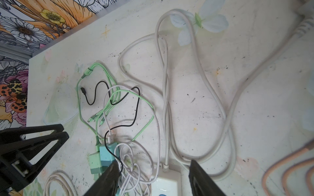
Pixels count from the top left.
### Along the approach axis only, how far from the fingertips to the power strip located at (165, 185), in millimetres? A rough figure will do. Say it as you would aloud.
Fifty millimetres.

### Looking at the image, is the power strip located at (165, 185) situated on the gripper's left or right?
Right.

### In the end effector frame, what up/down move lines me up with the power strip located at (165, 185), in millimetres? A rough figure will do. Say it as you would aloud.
One hundred seventeen millimetres down.

